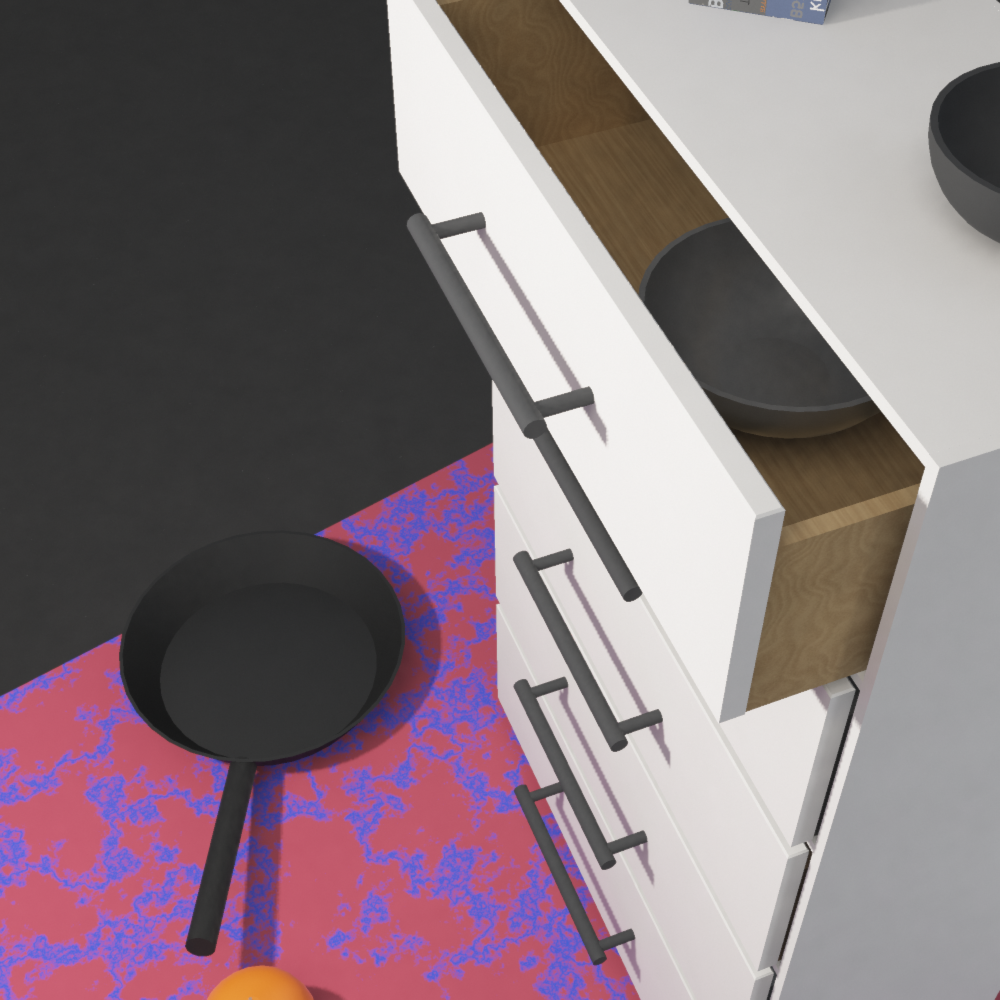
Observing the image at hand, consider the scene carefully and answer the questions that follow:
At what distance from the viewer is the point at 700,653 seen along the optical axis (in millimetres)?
627

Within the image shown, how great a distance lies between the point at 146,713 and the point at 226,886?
0.190m

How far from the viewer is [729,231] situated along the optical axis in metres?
0.769

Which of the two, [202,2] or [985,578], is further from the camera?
[202,2]

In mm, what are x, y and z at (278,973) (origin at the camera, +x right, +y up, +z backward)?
(-155, -332, -1087)

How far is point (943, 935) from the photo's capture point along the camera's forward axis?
89.6 cm

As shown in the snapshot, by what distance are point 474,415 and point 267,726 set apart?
119.7 cm

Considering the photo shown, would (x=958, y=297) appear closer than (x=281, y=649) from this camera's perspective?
Yes

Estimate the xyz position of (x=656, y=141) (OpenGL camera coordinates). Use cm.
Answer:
(9.0, 20.6, -89.1)

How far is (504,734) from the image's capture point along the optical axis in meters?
1.292

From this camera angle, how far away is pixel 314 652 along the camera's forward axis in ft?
4.411

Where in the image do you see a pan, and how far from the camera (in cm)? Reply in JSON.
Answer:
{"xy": [258, 668], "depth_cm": 133.4}

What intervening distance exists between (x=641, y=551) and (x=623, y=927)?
540 millimetres

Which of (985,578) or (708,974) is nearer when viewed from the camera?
(985,578)

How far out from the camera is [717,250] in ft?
2.533

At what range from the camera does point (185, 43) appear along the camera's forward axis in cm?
314.1

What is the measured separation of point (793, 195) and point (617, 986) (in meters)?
0.704

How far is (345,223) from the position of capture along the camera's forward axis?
275.6 cm
